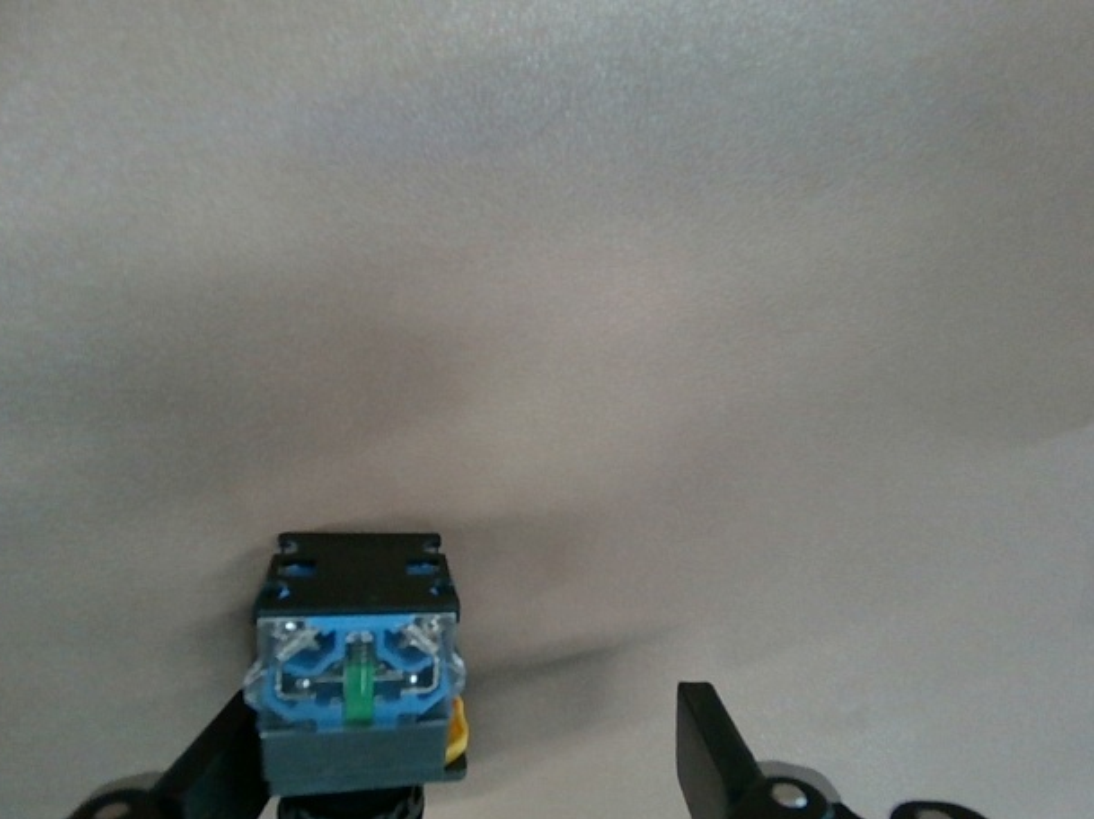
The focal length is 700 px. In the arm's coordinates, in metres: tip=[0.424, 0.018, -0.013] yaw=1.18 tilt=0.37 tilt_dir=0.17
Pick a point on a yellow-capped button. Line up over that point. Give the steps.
Yellow-capped button: pixel (358, 672)
Spot straight below the gripper: (481, 701)
Offset right in the image ≈ -0.025 m
Offset up in the image ≈ 0.037 m
Image right, in the arm's axes = (cos(yaw), sin(yaw)) = (cos(1.18), sin(1.18)) = (0.381, 0.925)
Image up, in the arm's axes = (-sin(yaw), cos(yaw)) = (-0.925, 0.381)
Move = offset right · image right + offset up · image up = -0.025 · (0.381, 0.925) + 0.037 · (-0.925, 0.381) = (-0.044, -0.009) m
Goal = tip + move = (0.424, 0.018) + (-0.044, -0.009) = (0.380, 0.009) m
Length of the move = √((-0.044)² + (-0.009)²) = 0.045 m
Lined up to begin with (within 0.02 m)? 0.045 ≥ 0.02, so no
